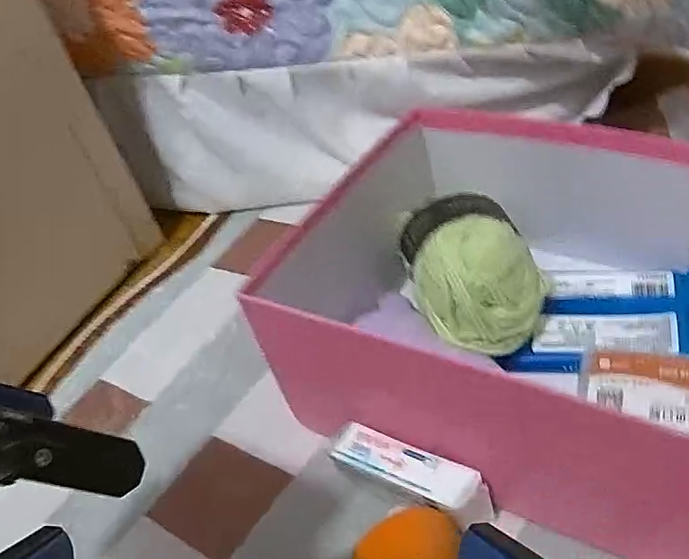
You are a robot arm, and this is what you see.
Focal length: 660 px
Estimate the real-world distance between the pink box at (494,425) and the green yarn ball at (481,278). around 106 mm
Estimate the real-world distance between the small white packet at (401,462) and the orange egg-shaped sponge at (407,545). around 42 mm
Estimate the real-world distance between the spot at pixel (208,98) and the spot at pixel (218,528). around 374 mm
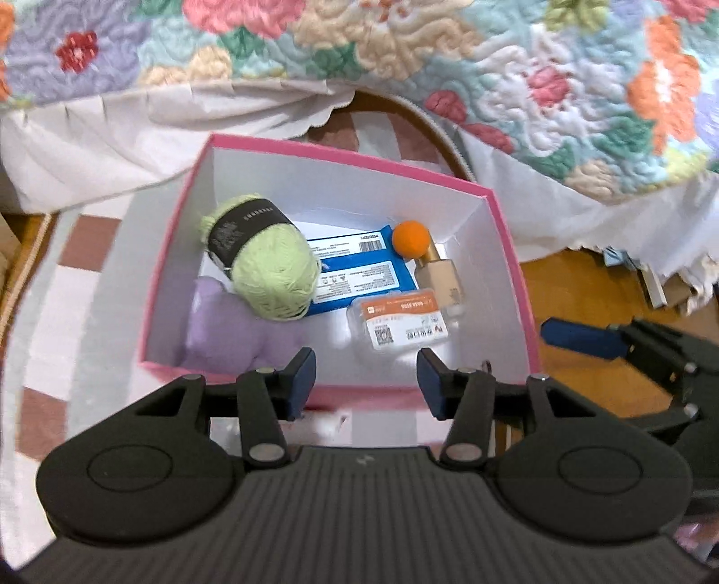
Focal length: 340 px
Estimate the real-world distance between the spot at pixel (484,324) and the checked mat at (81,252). around 427 mm
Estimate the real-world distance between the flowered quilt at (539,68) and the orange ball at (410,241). around 213 mm
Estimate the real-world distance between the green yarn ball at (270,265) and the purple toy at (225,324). around 65 mm
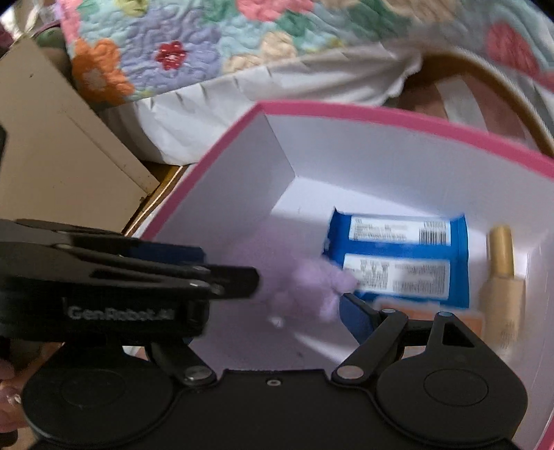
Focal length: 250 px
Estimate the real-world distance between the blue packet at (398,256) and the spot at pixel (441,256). around 37 mm
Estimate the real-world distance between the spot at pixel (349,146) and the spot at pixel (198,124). around 248 mm
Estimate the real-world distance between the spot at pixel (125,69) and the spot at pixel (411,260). around 440 mm
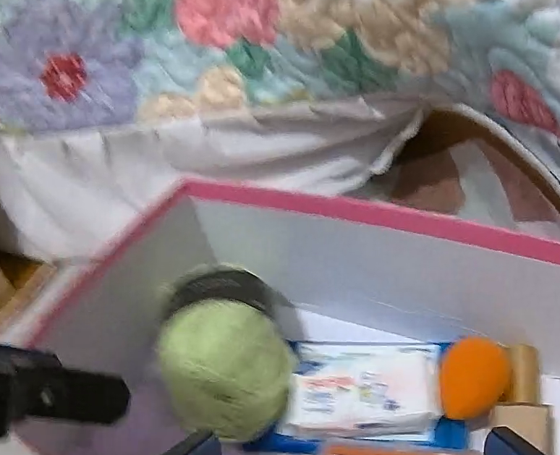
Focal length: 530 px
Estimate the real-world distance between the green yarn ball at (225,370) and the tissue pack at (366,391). around 77 mm
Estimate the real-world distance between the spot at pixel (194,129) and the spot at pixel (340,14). around 183 mm
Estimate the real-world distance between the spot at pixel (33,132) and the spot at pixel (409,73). around 353 mm
